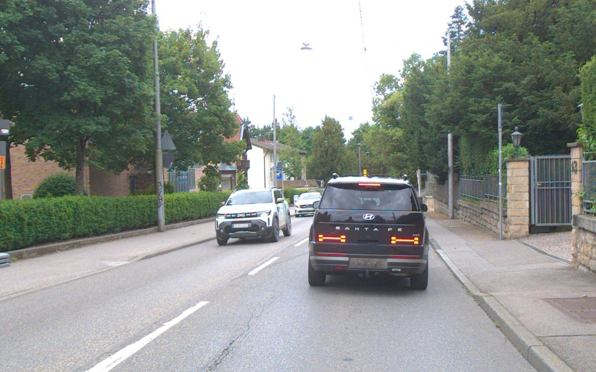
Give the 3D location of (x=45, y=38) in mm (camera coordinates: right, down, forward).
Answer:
(-8420, -4683, 22365)

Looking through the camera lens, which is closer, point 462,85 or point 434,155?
point 462,85

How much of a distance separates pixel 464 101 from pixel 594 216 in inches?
405

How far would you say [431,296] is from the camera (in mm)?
9826

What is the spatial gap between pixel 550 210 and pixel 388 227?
31.9ft

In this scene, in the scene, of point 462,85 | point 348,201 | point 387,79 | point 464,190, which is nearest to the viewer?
point 348,201

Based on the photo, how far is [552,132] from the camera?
19955mm

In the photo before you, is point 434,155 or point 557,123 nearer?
point 557,123

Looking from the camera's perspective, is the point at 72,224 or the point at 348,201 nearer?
the point at 348,201

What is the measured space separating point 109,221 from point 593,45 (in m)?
16.5

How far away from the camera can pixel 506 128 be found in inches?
805

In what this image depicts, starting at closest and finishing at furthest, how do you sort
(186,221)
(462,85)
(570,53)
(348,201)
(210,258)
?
(348,201)
(210,258)
(570,53)
(462,85)
(186,221)

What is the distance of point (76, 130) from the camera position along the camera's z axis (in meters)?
22.0

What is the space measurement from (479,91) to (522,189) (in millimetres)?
3896

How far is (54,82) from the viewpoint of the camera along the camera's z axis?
851 inches

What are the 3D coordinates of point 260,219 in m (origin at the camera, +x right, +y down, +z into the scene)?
(-1.10, 0.95, 19.62)

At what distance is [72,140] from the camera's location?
24230 mm

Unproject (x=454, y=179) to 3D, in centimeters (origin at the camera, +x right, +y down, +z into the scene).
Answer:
(733, -30, 3071)

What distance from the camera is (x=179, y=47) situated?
37740 mm

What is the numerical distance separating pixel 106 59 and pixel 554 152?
1433cm

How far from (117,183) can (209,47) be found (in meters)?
9.92

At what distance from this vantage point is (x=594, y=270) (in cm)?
1054

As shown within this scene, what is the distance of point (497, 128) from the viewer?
20.3 m
